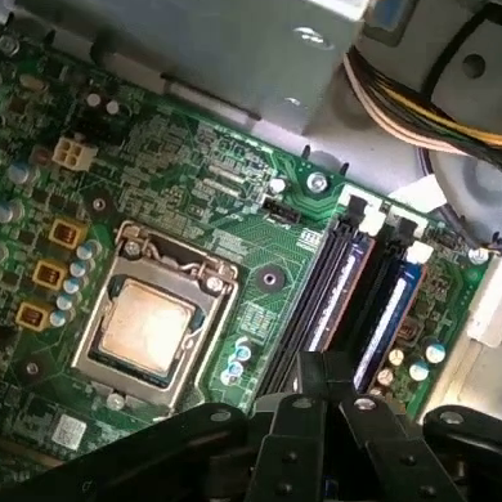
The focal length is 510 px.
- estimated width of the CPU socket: 2.0 in.
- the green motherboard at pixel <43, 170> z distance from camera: 8.0 in.
